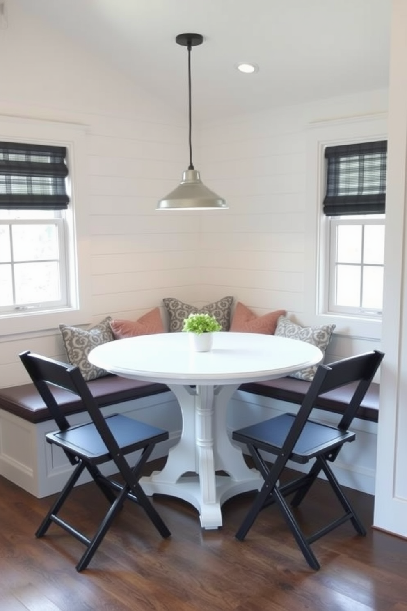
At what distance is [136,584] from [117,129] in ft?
10.2

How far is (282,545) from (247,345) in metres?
1.11

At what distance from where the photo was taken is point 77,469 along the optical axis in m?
3.01

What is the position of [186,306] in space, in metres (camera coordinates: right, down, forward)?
(-0.13, 0.00, 4.79)

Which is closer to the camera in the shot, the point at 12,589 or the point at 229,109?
the point at 12,589

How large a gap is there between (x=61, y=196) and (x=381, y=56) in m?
2.22

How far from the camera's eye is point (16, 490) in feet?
11.7

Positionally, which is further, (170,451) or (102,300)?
(102,300)

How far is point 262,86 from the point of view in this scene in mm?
4188

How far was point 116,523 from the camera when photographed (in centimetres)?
315

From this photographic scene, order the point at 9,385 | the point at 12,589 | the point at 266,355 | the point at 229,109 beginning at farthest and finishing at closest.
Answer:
the point at 229,109
the point at 9,385
the point at 266,355
the point at 12,589

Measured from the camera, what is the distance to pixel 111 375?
4.09m

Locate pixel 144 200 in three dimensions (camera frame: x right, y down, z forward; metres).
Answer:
(-0.45, -0.81, 4.65)

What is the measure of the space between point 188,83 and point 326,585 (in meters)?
3.19

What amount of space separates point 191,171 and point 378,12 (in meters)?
1.27

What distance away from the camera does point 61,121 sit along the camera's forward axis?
4062 millimetres

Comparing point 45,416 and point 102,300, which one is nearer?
point 45,416

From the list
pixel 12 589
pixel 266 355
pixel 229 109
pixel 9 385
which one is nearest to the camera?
pixel 12 589

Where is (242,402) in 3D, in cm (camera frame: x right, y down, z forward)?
(26, 65, 406)

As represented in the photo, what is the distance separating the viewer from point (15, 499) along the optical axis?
3.44 meters

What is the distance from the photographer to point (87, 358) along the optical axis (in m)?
3.80

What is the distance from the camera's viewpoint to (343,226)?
4203 millimetres

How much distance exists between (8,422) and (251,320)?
6.08 feet
